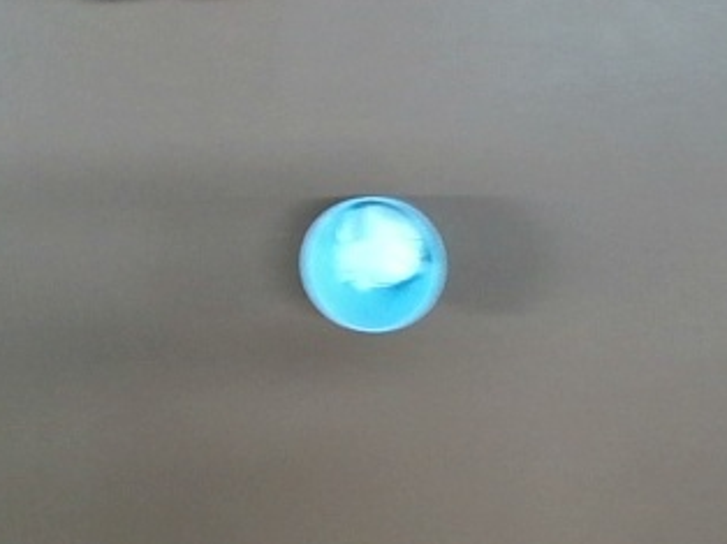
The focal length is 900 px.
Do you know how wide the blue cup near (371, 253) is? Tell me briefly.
Maybe 9.2 cm.

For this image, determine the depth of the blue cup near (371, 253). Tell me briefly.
Somewhere near 57.5 cm.

